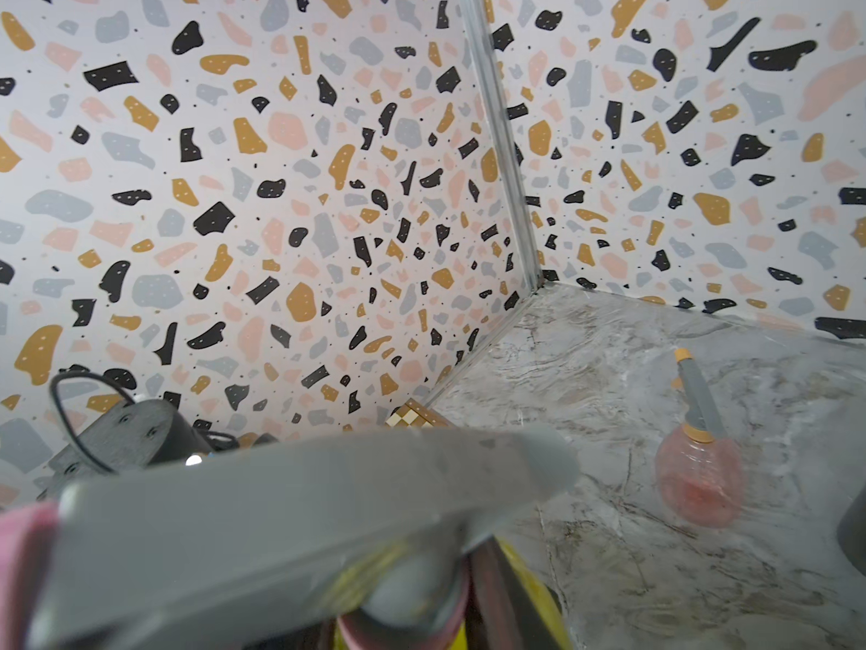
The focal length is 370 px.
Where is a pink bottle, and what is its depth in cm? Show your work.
Position in the image: (697, 486)
Edge pixels: (676, 349), (709, 527)
Size in pixels = √((709 - 676)² + (527 - 349)²) = 181 px
Real size ≈ 21.2 cm
Depth = focal length × real size / size in pixels = 370 × 21.2 / 181 = 43.3 cm
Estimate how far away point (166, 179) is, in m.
0.517
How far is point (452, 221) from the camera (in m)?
0.801
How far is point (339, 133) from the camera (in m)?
0.632
